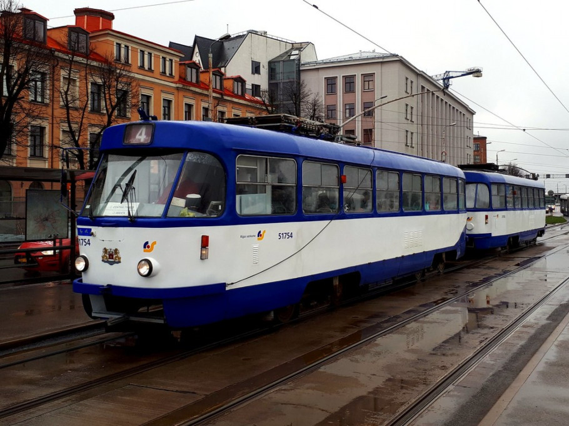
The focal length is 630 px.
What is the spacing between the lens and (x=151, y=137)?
26.7 ft

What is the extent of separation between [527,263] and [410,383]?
15.2m

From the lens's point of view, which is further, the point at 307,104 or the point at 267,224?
the point at 307,104

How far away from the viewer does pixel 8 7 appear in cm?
2895

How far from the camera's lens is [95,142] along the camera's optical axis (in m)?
32.6

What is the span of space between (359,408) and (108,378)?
2907 millimetres

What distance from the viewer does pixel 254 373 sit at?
24.3 feet

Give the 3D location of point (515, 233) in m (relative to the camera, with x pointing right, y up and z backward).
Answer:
(9.30, -0.84, -25.20)

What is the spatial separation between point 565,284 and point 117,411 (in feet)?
41.1

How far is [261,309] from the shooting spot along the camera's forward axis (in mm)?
8969

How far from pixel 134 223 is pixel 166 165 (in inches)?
33.4

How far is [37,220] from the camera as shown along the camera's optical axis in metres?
14.7

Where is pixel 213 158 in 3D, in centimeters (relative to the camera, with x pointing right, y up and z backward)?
(-93, 71, -819)

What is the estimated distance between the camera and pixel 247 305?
8648 mm

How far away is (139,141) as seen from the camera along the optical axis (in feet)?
26.9

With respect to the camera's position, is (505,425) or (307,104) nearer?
(505,425)

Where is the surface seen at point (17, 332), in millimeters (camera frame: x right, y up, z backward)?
(-3937, -1764, -9219)

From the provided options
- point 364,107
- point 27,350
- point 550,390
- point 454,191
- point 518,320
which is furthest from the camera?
point 364,107

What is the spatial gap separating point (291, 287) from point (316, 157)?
2198 millimetres

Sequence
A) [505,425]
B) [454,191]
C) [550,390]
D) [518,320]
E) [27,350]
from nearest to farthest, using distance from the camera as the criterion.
[505,425]
[550,390]
[27,350]
[518,320]
[454,191]

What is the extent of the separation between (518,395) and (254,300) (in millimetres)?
3715

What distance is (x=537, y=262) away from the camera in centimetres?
2100

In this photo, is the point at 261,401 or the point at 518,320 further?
the point at 518,320
